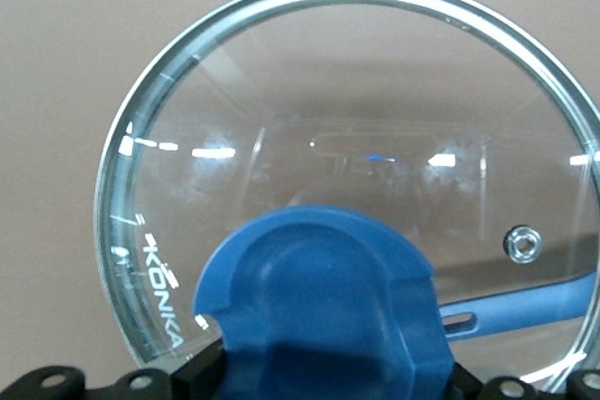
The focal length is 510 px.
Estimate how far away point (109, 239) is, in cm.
17.2
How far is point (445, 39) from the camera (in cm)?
37.2
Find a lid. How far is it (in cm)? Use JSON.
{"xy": [381, 98], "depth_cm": 37.1}
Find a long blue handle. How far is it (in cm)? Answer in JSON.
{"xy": [553, 302], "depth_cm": 35.8}
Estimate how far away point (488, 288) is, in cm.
40.6
